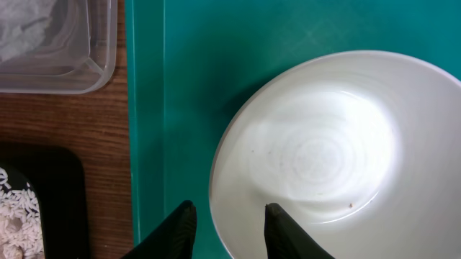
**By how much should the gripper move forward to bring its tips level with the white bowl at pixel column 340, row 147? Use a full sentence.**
The forward offset of the white bowl at pixel column 340, row 147 from the gripper's fingertips along the tool axis is 1.8 in.

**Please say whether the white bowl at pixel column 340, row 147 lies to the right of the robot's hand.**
Yes

